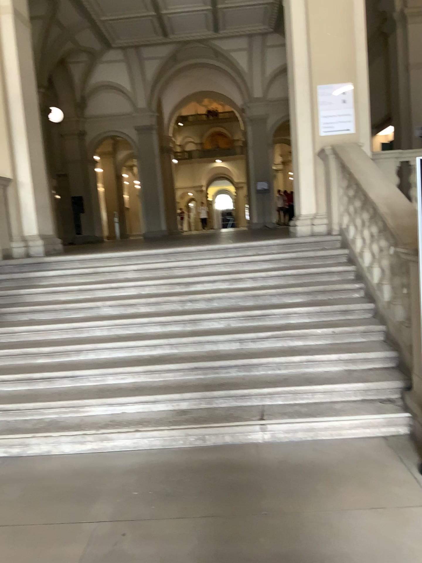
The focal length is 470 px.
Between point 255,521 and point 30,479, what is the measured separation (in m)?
1.52

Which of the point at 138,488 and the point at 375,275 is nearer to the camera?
the point at 138,488

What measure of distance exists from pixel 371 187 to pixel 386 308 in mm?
1106

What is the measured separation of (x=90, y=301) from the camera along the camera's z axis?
4941mm

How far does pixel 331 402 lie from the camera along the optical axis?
347 centimetres

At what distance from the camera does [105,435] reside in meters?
3.44

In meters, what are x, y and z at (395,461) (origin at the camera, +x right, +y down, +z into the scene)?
(1.16, 1.16, 2.93)

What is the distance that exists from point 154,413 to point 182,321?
1.17 meters

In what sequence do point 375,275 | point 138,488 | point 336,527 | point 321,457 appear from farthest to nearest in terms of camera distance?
point 375,275 > point 321,457 > point 138,488 > point 336,527

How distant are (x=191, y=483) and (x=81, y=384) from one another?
140cm

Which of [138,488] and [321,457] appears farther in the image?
[321,457]

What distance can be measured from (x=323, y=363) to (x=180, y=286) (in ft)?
5.94

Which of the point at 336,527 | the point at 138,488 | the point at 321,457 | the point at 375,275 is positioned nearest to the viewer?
the point at 336,527

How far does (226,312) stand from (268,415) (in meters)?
1.31

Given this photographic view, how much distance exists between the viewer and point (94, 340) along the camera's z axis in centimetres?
436

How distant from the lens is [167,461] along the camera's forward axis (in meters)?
3.12

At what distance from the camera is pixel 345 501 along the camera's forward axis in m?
2.54

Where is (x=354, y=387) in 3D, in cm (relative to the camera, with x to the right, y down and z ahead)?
(110, 85, 358)

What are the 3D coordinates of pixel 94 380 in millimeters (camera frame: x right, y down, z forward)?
(-949, 863, 3857)

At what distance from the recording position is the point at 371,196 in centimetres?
431

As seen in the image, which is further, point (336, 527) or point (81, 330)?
point (81, 330)

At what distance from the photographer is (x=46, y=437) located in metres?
3.48

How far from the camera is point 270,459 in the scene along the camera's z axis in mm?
3055
